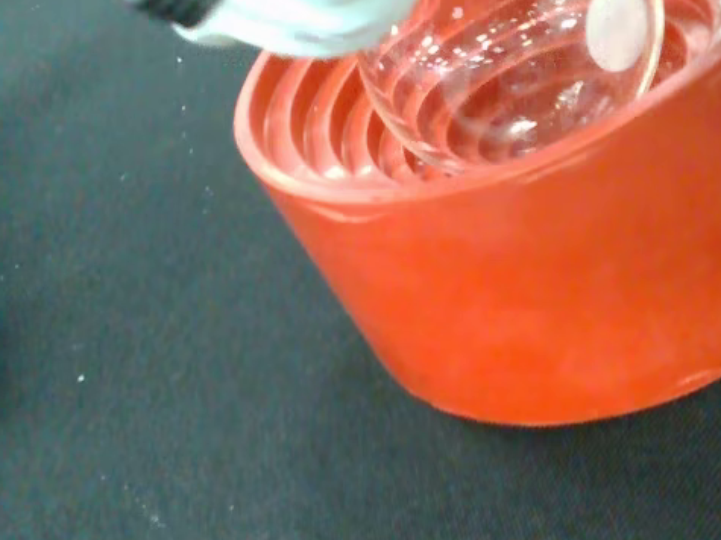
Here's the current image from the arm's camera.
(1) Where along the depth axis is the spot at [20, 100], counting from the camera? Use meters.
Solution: About 0.352 meters
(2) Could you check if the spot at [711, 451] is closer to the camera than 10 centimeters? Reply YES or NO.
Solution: NO
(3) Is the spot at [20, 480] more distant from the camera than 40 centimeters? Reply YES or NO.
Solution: NO
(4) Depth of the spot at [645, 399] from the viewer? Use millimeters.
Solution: About 137 millimeters
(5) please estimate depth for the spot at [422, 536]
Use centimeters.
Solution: About 14.4 centimeters
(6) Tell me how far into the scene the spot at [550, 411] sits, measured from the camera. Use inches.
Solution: About 5.6 inches
